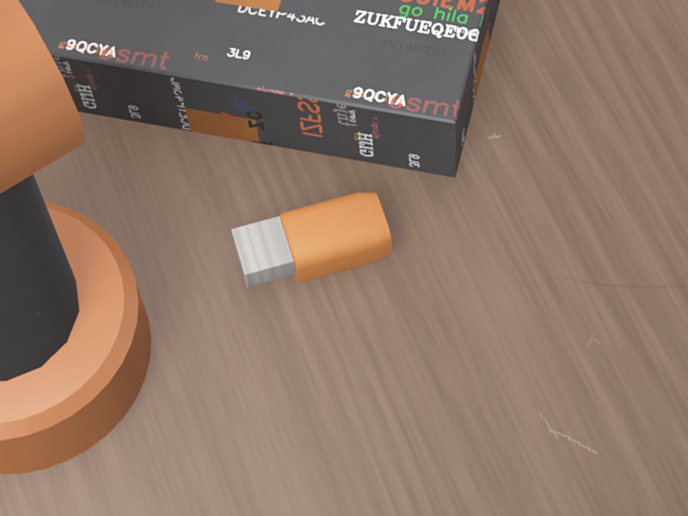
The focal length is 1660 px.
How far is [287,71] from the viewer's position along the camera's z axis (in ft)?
1.915

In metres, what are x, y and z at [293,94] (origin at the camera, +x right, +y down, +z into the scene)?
(-0.018, -0.057, 0.579)

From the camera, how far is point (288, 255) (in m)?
0.569

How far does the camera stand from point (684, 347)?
56.1 centimetres

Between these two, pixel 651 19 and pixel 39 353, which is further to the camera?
pixel 651 19

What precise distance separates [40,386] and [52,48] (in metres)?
0.134

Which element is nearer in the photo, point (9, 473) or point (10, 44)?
point (10, 44)

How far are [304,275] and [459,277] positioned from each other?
0.177ft

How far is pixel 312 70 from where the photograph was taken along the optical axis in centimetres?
58.3

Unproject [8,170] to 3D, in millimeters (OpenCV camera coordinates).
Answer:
(-88, -23, 436)

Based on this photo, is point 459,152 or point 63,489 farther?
point 459,152

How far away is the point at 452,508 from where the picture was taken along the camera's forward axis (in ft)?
1.760

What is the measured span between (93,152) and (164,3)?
0.201ft

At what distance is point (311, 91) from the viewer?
57.9 centimetres

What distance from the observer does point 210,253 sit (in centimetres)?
59.0

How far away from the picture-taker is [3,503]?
21.51 inches

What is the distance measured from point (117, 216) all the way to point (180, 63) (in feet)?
0.197

